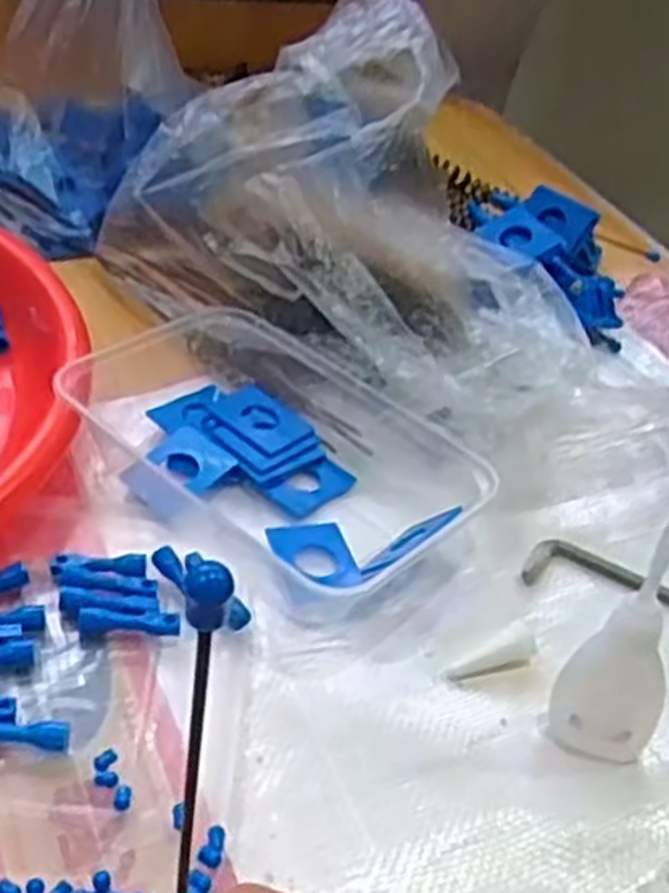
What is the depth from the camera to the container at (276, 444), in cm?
45.9
